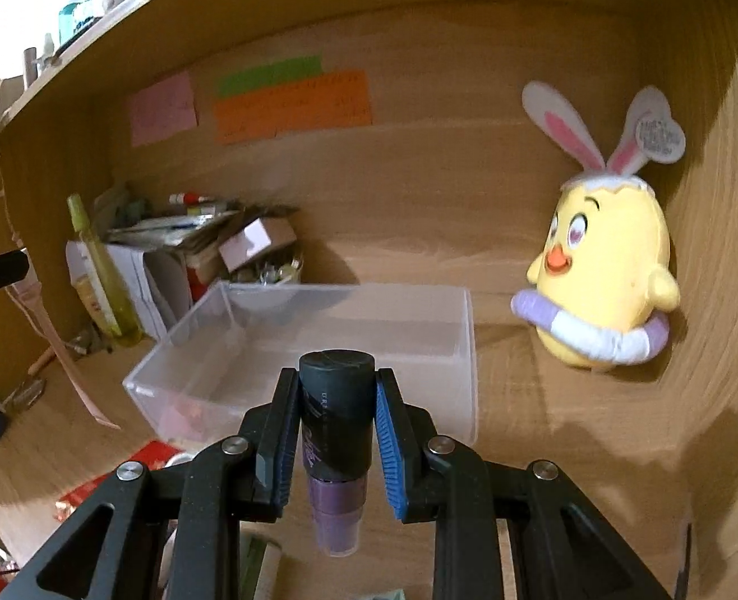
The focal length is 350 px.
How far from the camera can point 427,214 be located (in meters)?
0.395

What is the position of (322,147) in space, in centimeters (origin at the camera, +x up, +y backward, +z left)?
(18.0, -37.9, 5.2)

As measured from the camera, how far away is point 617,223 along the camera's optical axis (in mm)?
219

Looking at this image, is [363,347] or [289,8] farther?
[363,347]

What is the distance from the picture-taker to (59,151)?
35.0cm

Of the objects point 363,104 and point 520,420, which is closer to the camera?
point 520,420

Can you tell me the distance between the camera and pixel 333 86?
336mm

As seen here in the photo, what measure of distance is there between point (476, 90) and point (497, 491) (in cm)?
36.4

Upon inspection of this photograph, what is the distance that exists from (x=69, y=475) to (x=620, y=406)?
0.529 metres

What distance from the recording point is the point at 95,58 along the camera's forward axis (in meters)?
0.174

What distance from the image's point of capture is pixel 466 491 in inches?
2.56

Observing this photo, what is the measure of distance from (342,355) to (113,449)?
299mm

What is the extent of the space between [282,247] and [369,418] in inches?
13.83

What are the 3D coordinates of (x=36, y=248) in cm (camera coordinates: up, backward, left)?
(7.7, -33.7, 49.7)

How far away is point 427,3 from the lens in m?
0.260

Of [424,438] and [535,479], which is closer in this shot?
[535,479]

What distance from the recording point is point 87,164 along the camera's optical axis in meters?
0.408

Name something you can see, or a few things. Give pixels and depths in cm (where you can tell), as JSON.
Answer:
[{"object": "black-capped purple tube", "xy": [337, 443], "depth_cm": 10.6}, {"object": "clear plastic bin", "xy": [395, 329]}]
